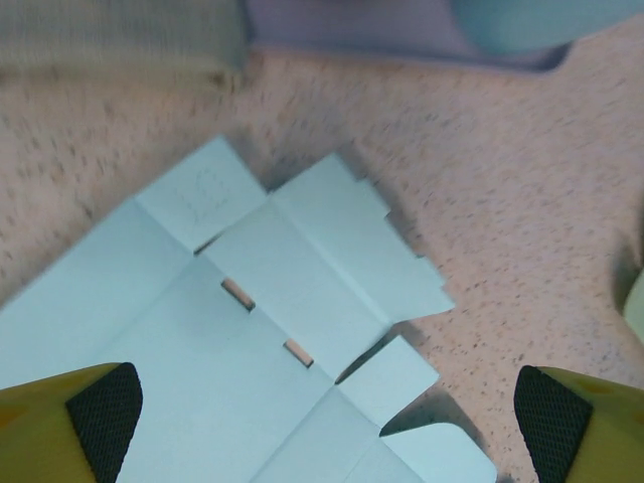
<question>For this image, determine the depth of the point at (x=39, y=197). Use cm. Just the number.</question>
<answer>16.2</answer>
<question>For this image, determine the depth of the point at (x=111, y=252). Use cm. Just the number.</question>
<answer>17.2</answer>
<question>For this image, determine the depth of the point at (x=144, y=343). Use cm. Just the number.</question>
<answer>17.8</answer>
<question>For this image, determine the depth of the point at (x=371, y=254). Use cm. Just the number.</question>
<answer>19.1</answer>
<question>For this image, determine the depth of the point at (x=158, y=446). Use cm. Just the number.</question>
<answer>18.2</answer>
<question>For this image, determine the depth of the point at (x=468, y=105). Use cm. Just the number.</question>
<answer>23.8</answer>
